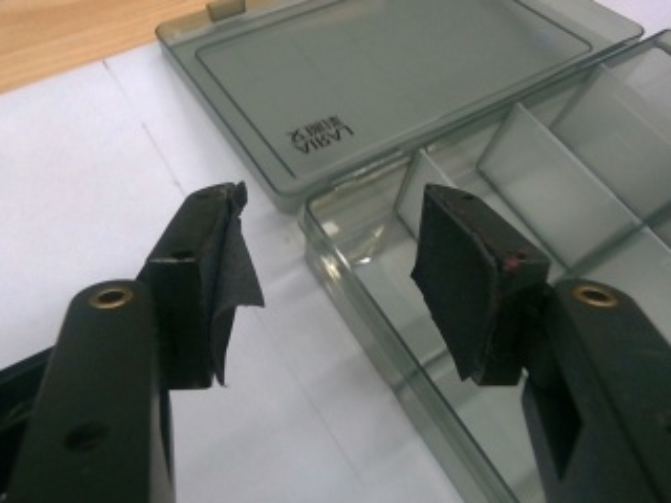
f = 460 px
Q: Which object, pixel column 409, row 183 or pixel column 183, row 483, has more distance to the camera?
A: pixel column 409, row 183
Q: Which object, pixel column 363, row 296 or pixel column 204, row 227, has more distance to the camera?
A: pixel column 363, row 296
Q: Which object, pixel column 451, row 470 or pixel column 47, row 99, has more distance to the camera?
A: pixel column 47, row 99
Q: How far does the camera sit from pixel column 38, row 271?
A: 0.172 m
Q: dist pixel column 47, row 99 to pixel column 204, row 227?
A: 0.180 m
